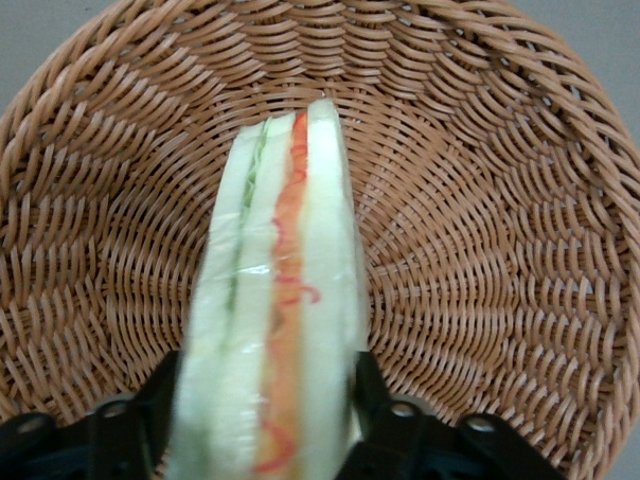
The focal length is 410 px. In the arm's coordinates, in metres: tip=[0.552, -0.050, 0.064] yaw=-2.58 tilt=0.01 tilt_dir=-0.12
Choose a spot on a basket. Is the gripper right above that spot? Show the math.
Basket: pixel (470, 189)
Going straight down, the gripper lands at: (273, 368)
Error right in the image: about 0.095 m
Error up in the image: about 0.068 m
Image right, in the arm's axes = (cos(yaw), sin(yaw)) = (cos(-2.58), sin(-2.58)) = (-0.846, -0.533)
Image up, in the arm's axes = (-sin(yaw), cos(yaw)) = (0.533, -0.846)
Move = error right * image right + error up * image up = 0.095 * (-0.846, -0.533) + 0.068 * (0.533, -0.846) = (-0.044, -0.108) m
New position = tip + move = (0.552, -0.050) + (-0.044, -0.108) = (0.508, -0.158) m
Length of the move = sqrt((-0.044)^2 + (-0.108)^2) = 0.117 m
Lined up (within 0.02 m)? 0.117 >= 0.02, so no
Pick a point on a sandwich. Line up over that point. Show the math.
Sandwich: pixel (280, 295)
Going straight down, the gripper lands at: (273, 368)
Error right in the image: about 0.005 m
Error up in the image: about 0.037 m
Image right, in the arm's axes = (cos(yaw), sin(yaw)) = (cos(-2.58), sin(-2.58)) = (-0.846, -0.533)
Image up, in the arm's axes = (-sin(yaw), cos(yaw)) = (0.533, -0.846)
Move = error right * image right + error up * image up = 0.005 * (-0.846, -0.533) + 0.037 * (0.533, -0.846) = (0.015, -0.034) m
New position = tip + move = (0.552, -0.050) + (0.015, -0.034) = (0.567, -0.084) m
Length of the move = sqrt(0.015^2 + (-0.034)^2) = 0.037 m
Lined up before moving (within 0.02 m)? 0.037 >= 0.02, so no
